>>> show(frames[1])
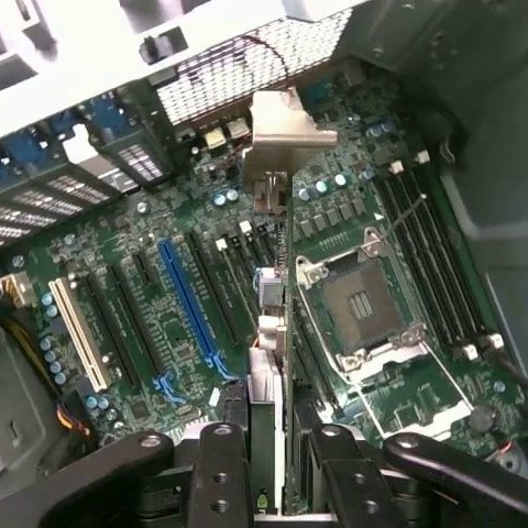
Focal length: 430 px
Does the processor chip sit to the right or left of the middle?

Right

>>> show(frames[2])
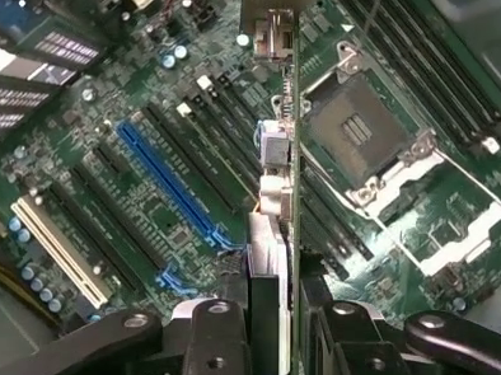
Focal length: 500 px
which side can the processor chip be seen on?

Right

